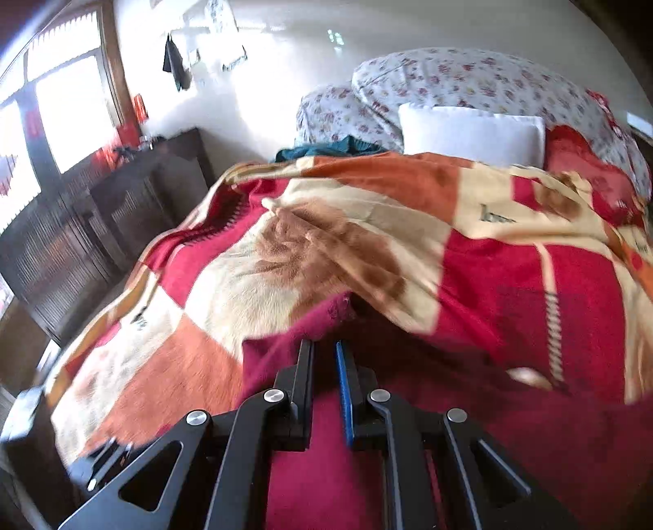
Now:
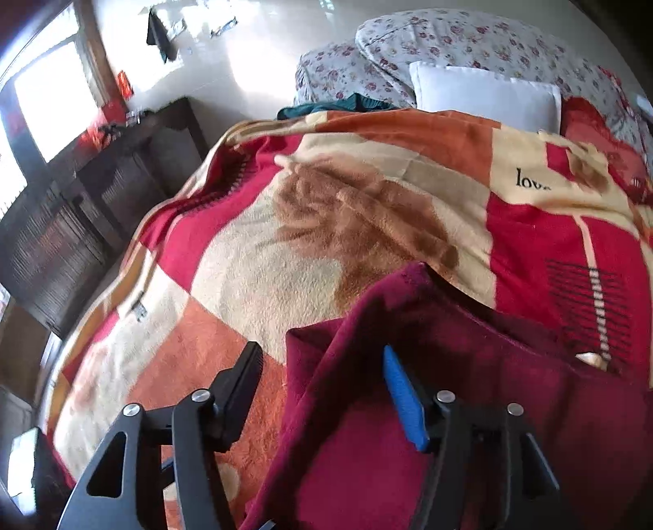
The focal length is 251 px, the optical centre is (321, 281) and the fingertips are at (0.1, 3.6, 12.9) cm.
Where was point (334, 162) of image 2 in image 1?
[309, 206]
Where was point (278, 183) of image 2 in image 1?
[262, 223]
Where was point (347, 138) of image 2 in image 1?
[325, 183]
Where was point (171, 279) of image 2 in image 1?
[169, 297]
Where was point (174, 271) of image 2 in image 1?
[173, 291]
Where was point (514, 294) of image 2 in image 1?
[457, 319]
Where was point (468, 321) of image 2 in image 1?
[389, 343]
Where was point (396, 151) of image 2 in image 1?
[365, 195]
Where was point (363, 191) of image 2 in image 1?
[329, 232]
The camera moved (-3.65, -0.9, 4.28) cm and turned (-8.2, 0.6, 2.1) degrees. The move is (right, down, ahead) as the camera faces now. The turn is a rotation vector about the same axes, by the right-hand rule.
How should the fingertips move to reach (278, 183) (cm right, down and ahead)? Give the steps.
Match in image 1: (262, 223)
Lens distortion: small
With the camera's turn undone = (262, 223) rotated by (8.2, -0.6, -2.1) degrees = (254, 186)
Shift in x = 254 - 278 = -24 px
Pixels from centre = 254 - 321 = -67 px
Depth = (focal length * move right - pixels from centre * move ahead) / shift = (251 * (-3.65) - (-67) * 4.28) / (-24) = (-916.15 - (-286.76)) / (-24) = -629.39 / (-24) = 26.2 cm
Right of the camera ~ -4.8 cm
Down from the camera ~ -10.9 cm
From the fingertips = (right, down, depth) - fingertips = (-4.8, -10.9, 26.2) - (0.1, 3.6, 12.9) = (-4.9, -14.5, 13.3) cm
Would the fingertips close on that exact spot? no
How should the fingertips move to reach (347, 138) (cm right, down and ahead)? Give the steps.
Match in image 1: (325, 183)
Lens distortion: too large to triangulate
Estimated depth ~ 27.9 cm
Right of the camera ~ 3.2 cm
Down from the camera ~ -18.1 cm
From the fingertips = (right, down, depth) - fingertips = (3.2, -18.1, 27.9) - (0.1, 3.6, 12.9) = (3.1, -21.7, 15.0) cm
Would the fingertips close on that exact spot? no
